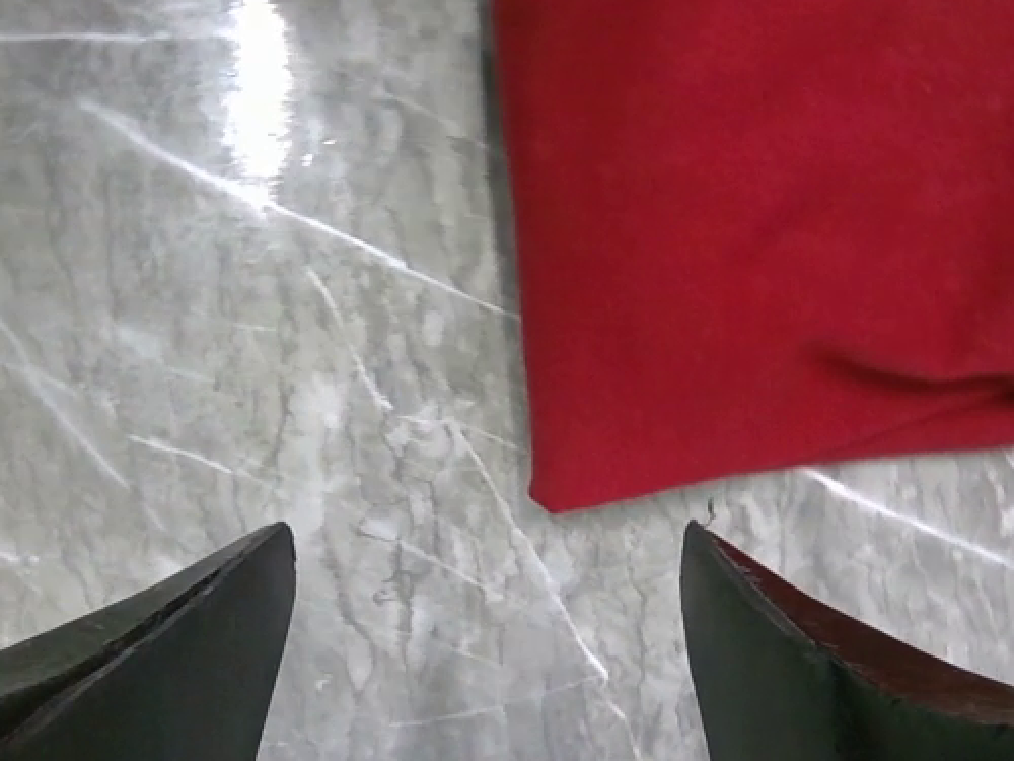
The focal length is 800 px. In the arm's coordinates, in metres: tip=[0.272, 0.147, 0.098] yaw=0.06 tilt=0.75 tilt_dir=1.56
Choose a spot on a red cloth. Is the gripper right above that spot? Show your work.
Red cloth: pixel (830, 199)
Going straight down, the gripper lands at: (479, 473)
Error right in the image ≈ 0.099 m
Error up in the image ≈ 0.077 m
Image right, in the arm's axes = (cos(yaw), sin(yaw)) = (cos(0.06), sin(0.06)) = (0.998, 0.060)
Image up, in the arm's axes = (-sin(yaw), cos(yaw)) = (-0.060, 0.998)
Move = error right × image right + error up × image up = 0.099 × (0.998, 0.060) + 0.077 × (-0.060, 0.998) = (0.094, 0.083) m
Goal = tip + move = (0.272, 0.147) + (0.094, 0.083) = (0.366, 0.230) m
Distance to move = √(0.094² + 0.083²) = 0.125 m
Lined up (within 0.02 m)? 0.125 ≥ 0.02, so no
